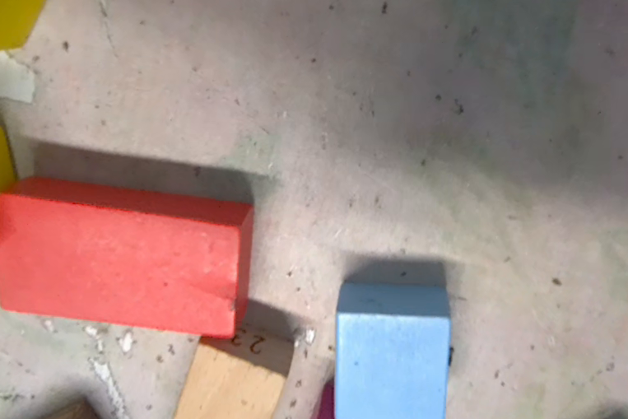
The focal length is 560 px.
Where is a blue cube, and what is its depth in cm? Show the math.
Pixel: (393, 323)
Endpoints: (337, 352), (449, 357)
Size in pixels = √((449 − 337)² + (357 − 352)²) = 112 px
Real size ≈ 2.8 cm
Distance = focal length × real size ÷ size in pixels = 560 × 2.8 ÷ 112 = 14.0 cm
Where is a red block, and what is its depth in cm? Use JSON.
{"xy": [103, 253], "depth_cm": 13.5}
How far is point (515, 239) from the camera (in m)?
0.15
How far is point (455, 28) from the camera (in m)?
0.13
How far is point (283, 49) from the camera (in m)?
0.14
